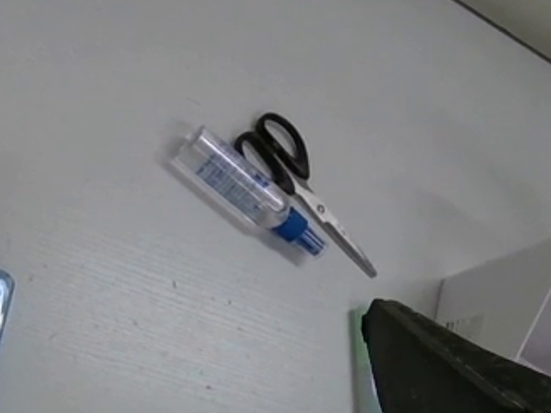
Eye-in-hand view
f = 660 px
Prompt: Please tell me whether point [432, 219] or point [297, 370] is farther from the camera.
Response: point [432, 219]

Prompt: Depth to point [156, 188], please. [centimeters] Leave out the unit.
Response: 46.0

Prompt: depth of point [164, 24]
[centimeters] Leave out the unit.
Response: 51.6

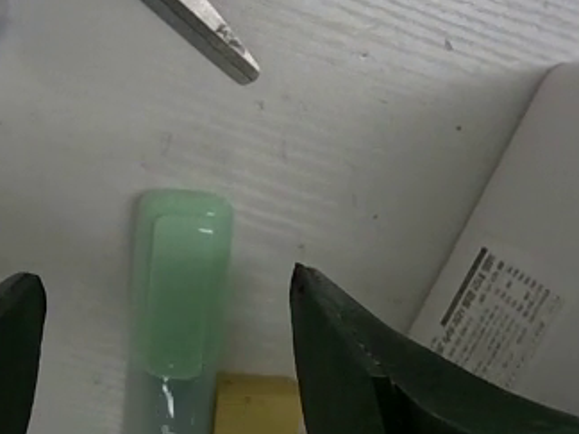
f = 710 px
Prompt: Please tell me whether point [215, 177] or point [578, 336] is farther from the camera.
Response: point [215, 177]

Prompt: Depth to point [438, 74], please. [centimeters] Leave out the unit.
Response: 18.5

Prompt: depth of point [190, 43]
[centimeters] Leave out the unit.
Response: 17.4

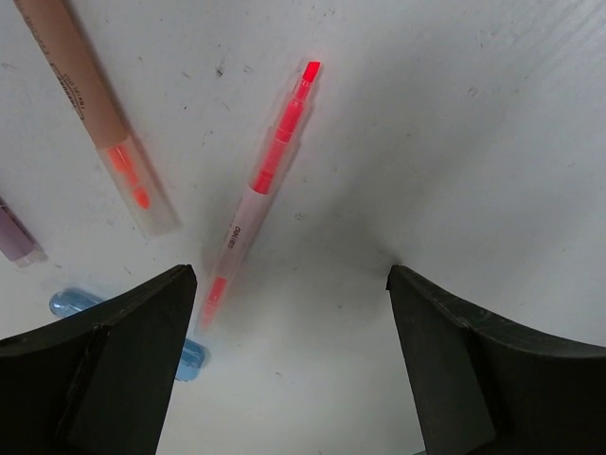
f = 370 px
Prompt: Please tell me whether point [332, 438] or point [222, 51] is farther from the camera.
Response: point [332, 438]

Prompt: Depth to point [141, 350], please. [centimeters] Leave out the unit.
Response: 10.4

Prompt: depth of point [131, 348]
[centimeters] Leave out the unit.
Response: 9.8

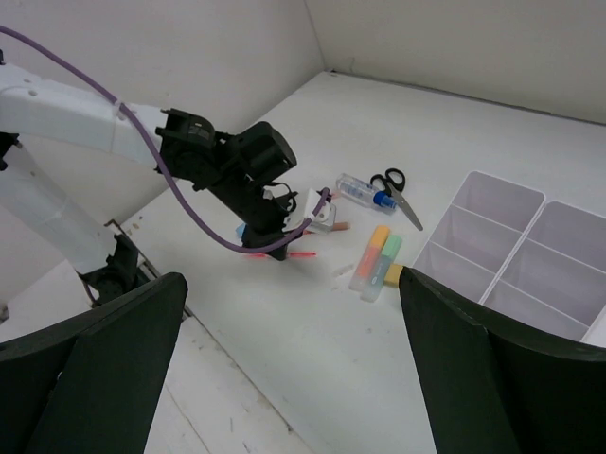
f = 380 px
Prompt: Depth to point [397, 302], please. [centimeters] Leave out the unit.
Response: 53.3

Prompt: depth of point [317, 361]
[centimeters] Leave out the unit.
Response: 51.2

